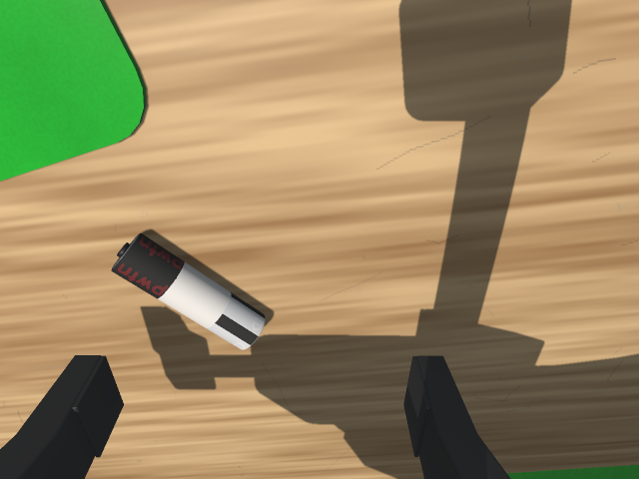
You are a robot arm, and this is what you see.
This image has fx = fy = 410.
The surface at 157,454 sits 4.5 in from the gripper's fingertips.
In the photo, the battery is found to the left of the gripper.
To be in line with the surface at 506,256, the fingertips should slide 3.1 in to the right.
